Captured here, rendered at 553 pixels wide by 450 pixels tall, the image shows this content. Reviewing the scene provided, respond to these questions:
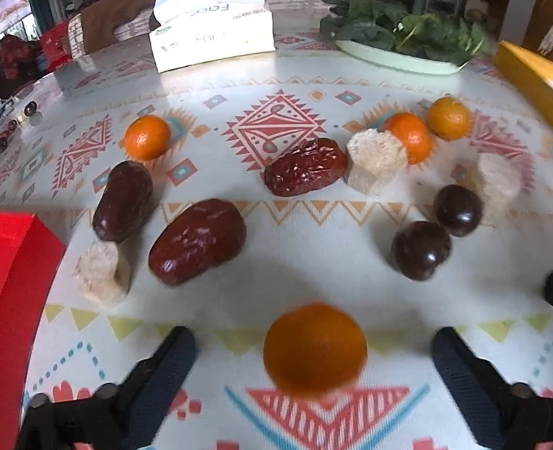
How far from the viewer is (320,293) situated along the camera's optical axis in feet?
0.396

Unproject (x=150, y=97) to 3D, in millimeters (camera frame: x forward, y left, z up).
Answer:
(251, 130, 128)

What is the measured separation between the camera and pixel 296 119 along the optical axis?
7.77 inches

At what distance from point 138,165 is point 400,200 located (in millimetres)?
146

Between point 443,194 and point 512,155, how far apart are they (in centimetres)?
11.8

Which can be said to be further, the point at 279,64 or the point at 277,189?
the point at 279,64

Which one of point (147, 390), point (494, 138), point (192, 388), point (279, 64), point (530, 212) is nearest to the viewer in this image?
point (147, 390)

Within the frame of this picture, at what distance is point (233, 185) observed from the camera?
6.44 inches

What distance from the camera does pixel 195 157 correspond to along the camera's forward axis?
0.183m

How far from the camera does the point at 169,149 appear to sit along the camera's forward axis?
0.192 metres

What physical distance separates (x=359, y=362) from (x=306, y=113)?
0.573ft

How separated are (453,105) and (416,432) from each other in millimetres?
194

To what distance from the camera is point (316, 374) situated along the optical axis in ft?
0.248

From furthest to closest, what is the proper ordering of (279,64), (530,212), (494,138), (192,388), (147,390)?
(279,64) → (494,138) → (530,212) → (192,388) → (147,390)

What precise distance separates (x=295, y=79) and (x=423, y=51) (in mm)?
132

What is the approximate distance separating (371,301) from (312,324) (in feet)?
0.140

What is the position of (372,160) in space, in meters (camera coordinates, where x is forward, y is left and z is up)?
(0.137, -0.047, 0.033)

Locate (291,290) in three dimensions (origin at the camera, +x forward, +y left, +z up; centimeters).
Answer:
(12.3, -0.6, -2.8)

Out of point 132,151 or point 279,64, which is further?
point 279,64

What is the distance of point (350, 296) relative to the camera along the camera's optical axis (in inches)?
4.67

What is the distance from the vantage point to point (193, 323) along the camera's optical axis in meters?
0.118

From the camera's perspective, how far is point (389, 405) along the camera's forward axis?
8.9 cm

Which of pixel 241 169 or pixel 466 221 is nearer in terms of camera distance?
pixel 466 221
